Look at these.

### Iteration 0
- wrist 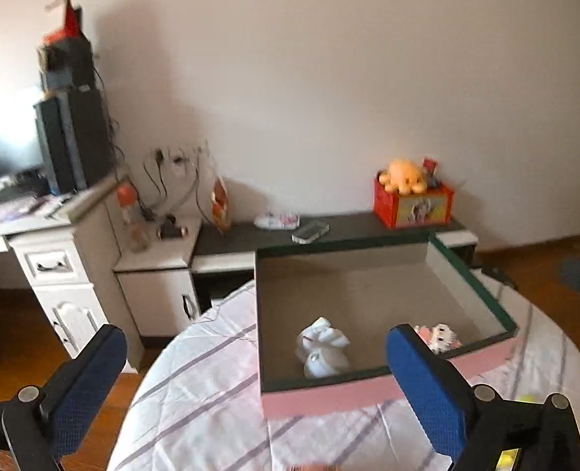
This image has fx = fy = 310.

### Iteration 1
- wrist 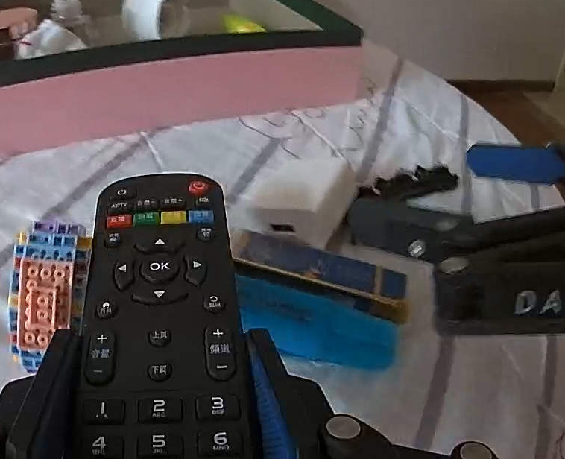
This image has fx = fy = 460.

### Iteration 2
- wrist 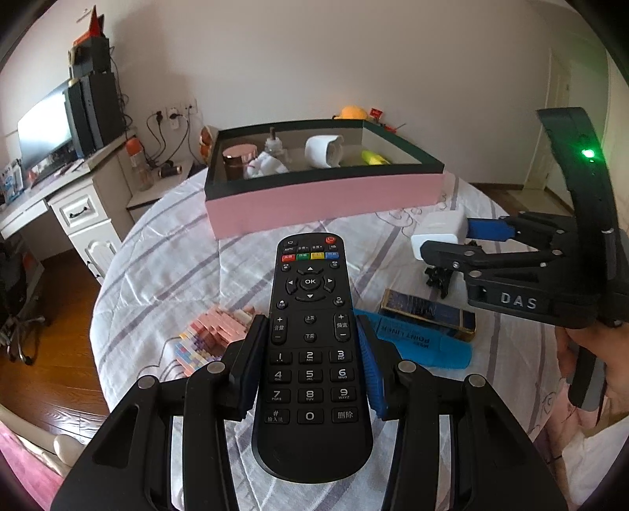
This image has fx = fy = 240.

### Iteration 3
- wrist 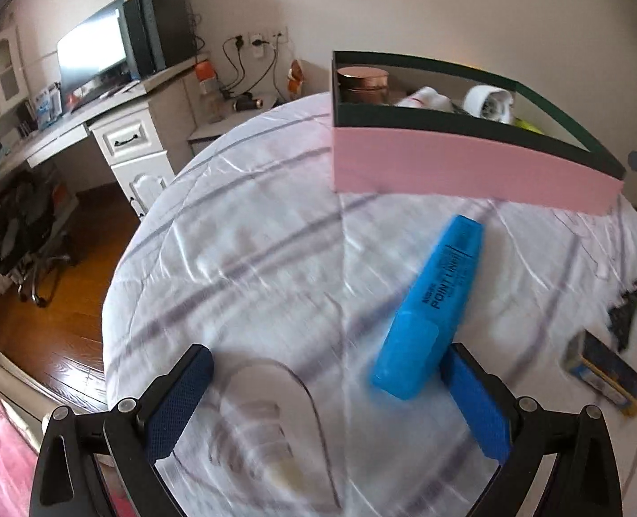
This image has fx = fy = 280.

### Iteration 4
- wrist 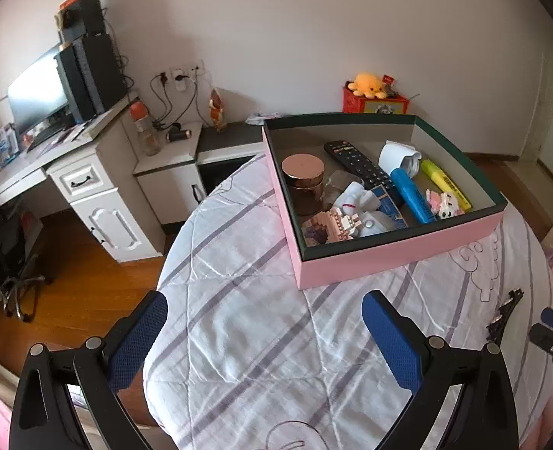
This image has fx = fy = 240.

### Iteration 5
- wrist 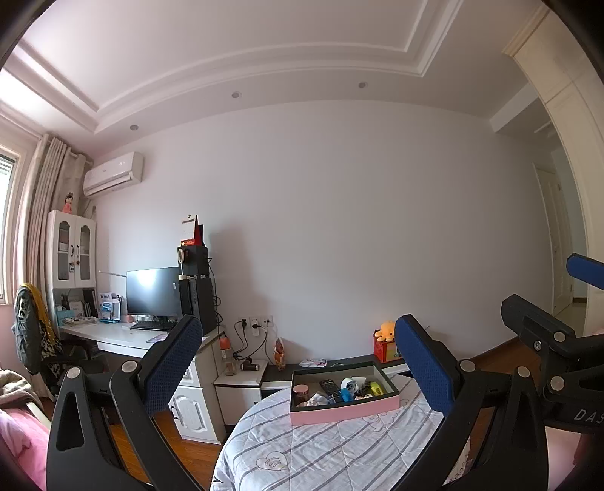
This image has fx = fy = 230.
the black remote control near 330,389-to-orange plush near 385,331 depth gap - 81.9 cm
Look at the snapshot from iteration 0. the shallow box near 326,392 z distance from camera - 24.7 cm
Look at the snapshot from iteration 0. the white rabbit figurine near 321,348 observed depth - 28.6 cm
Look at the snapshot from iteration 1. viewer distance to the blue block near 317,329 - 17.0 cm
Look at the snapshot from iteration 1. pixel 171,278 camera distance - 12.1 cm
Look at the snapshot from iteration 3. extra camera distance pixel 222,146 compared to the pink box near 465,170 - 6.9 cm
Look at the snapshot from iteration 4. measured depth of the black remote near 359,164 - 29.5 cm
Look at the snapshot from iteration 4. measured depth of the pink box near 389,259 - 19.4 cm
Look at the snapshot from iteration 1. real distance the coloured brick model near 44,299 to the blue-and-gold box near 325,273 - 11.2 cm
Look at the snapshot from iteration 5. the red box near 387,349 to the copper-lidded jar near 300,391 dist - 104.6 cm
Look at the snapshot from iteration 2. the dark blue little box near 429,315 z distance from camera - 15.5 cm
